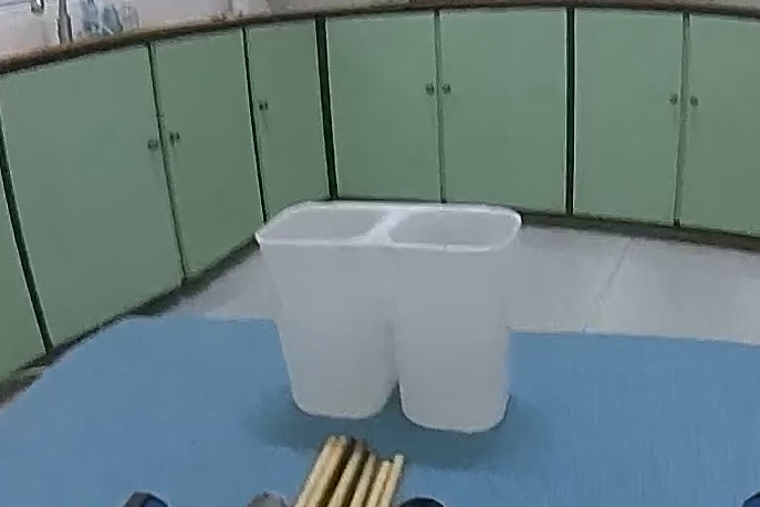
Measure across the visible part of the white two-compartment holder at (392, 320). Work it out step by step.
Actual size ≈ 14.0 cm
Edges: (273, 308), (510, 321)
Apparent size = √((510 − 273)² + (321 − 308)²) = 237 px
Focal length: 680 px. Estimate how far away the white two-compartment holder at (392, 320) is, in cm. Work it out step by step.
Depth = focal length × actual size ÷ apparent size = 680 × 14.0 ÷ 237 = 40.2 cm
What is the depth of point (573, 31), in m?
1.97
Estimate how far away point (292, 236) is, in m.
0.41
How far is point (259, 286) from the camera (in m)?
1.91
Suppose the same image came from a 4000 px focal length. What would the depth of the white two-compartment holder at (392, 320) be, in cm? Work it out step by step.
Depth = focal length × actual size ÷ apparent size = 4000 × 14.0 ÷ 237 = 236.3 cm
